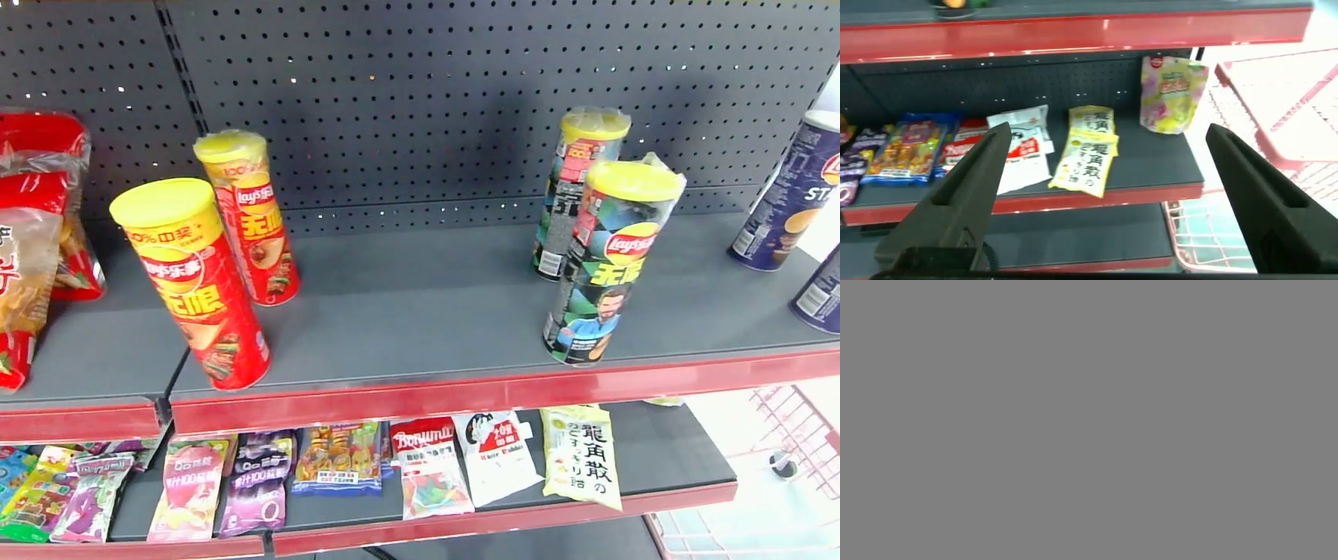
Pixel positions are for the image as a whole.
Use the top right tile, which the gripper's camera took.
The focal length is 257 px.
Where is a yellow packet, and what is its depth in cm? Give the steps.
Pixel: (1087, 151)
Edge pixels: (1062, 156), (1109, 168)
Size in the image = sqrt((1109 - 1062)^2 + (168 - 156)^2) = 49 px
True size ≈ 12.5 cm
Distance from the camera = focal length * true size / size in the image = 257 * 12.5 / 49 = 65.6 cm
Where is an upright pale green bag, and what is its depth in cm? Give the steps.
Pixel: (1171, 92)
Edge pixels: (1168, 134), (1177, 57)
Size in the image = sqrt((1177 - 1168)^2 + (134 - 57)^2) = 78 px
True size ≈ 20.6 cm
Distance from the camera = focal length * true size / size in the image = 257 * 20.6 / 78 = 67.9 cm
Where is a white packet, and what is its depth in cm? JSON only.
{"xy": [1023, 148], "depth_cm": 65.2}
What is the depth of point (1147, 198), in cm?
63.9
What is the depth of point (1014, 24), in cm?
29.8
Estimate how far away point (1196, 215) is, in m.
1.045
